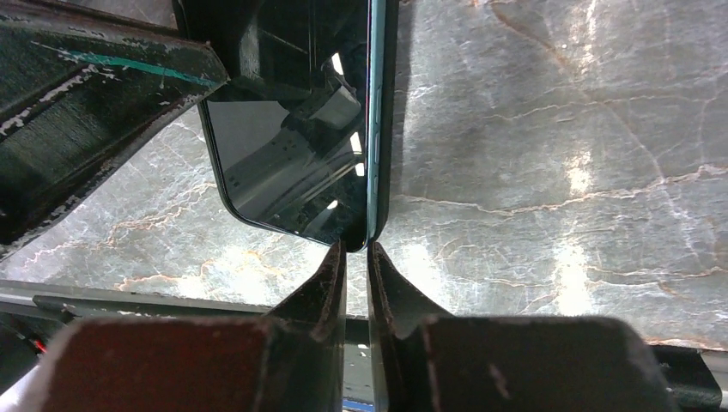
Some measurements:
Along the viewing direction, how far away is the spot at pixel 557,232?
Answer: 135 millimetres.
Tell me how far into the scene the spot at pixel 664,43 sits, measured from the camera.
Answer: 97 millimetres.
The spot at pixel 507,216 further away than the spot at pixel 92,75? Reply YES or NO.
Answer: YES.
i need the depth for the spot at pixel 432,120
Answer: 128 millimetres.
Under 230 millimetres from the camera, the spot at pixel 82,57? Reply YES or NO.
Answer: YES.
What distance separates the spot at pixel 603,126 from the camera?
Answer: 112 millimetres.
